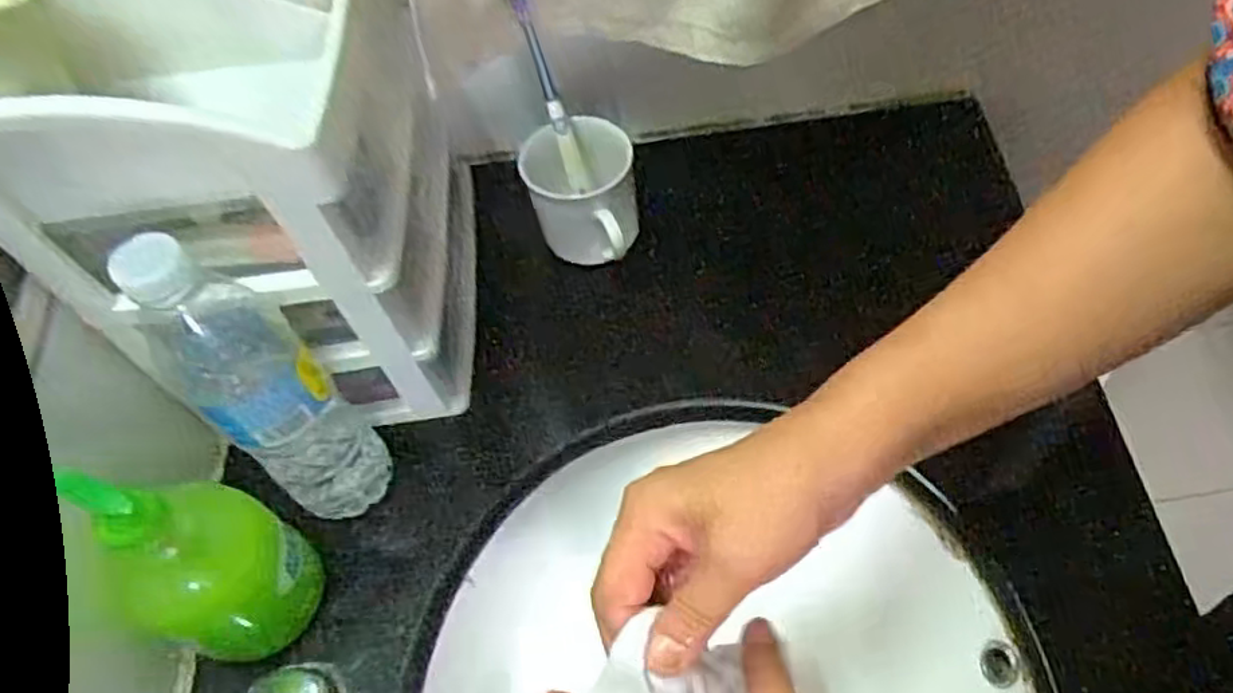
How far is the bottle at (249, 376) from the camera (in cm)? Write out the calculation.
Edge pixels: (137, 234), (363, 515)
Actual size ≈ 19.9 cm
Apparent size = sqrt((363 - 137)^2 + (515 - 234)^2) = 361 px
Focal length ≈ 840 px
Distance = focal length * actual size / apparent size = 840 * 19.9 / 361 = 46.3 cm
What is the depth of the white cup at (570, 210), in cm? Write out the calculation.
Edge pixels: (581, 115), (581, 266)
Actual size ≈ 10.8 cm
Apparent size = 266 - 115 = 151 px
Distance = focal length * actual size / apparent size = 840 * 10.8 / 151 = 60.1 cm
